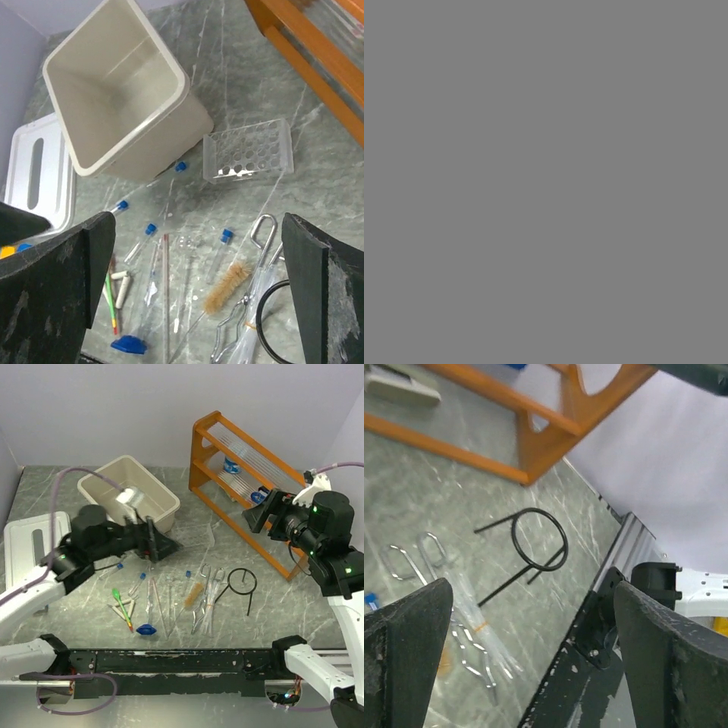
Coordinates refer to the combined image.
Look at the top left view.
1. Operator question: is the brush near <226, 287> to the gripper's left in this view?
No
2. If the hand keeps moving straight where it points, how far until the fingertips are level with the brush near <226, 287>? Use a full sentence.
The gripper's remaining advance to be level with the brush near <226, 287> is 10.9cm.
